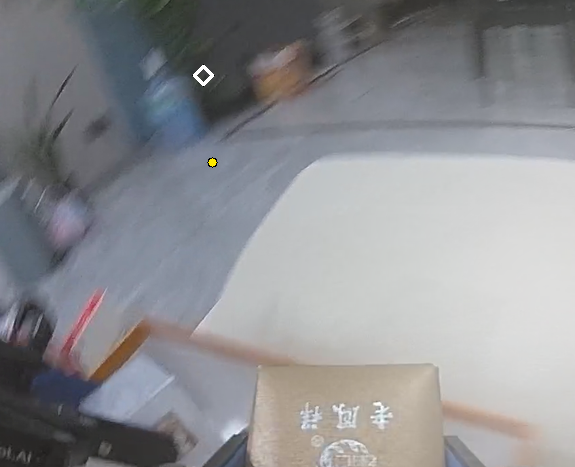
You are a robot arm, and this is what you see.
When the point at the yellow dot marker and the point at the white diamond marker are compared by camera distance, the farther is the point at the white diamond marker.
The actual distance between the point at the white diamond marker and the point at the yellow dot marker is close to 720 mm.
